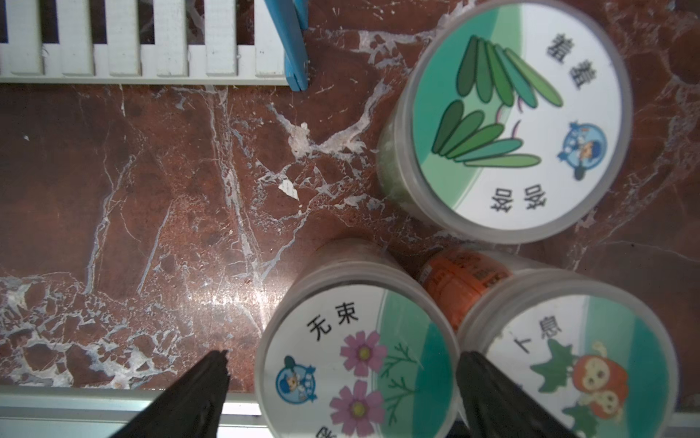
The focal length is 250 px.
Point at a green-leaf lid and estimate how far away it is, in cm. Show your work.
Location: (518, 125)
Edge pixels: (413, 72), (617, 174)
Span in the image = √((617 − 413)² + (174 − 72)²) = 228 px
Actual span ≈ 8.4 cm
Distance from the camera = focal length × actual span / span in the image = 250 × 8.4 / 228 = 9.2 cm
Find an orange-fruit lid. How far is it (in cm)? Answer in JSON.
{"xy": [568, 364], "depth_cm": 9.7}
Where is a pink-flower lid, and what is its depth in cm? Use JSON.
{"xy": [356, 360], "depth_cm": 9.8}
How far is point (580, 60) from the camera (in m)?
0.09
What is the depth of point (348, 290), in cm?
9.5
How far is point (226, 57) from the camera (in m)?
0.15
